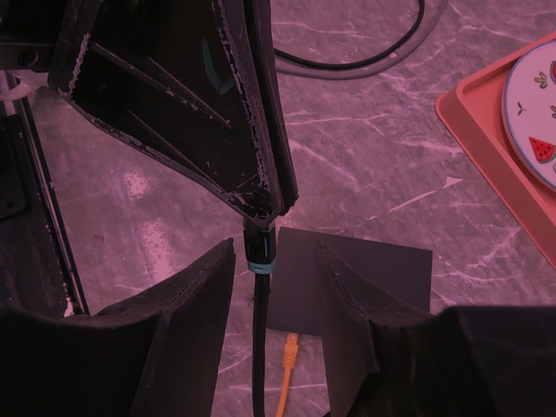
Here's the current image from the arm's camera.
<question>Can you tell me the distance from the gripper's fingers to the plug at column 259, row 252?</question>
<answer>0.4 inches</answer>
